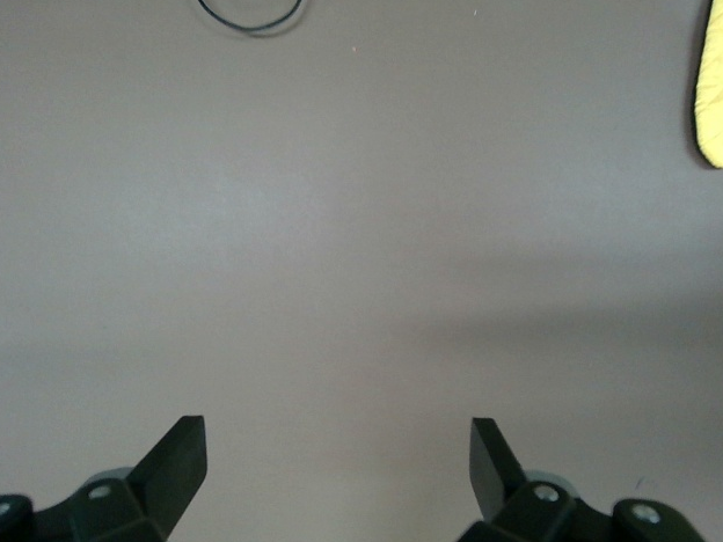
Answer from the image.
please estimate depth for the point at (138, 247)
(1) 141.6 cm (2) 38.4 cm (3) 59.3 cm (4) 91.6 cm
(3) 59.3 cm
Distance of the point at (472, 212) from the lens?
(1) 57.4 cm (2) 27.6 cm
(1) 57.4 cm
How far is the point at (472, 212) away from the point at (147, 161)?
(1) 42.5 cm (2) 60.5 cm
(1) 42.5 cm
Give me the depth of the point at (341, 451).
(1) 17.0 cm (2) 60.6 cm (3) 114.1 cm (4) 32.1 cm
(2) 60.6 cm
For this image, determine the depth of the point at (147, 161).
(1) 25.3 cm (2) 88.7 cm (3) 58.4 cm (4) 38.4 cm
(3) 58.4 cm
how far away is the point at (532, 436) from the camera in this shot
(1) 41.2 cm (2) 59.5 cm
(2) 59.5 cm
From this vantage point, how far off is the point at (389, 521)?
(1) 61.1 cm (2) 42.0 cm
(1) 61.1 cm
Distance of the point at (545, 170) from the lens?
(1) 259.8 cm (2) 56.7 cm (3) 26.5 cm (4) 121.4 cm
(2) 56.7 cm
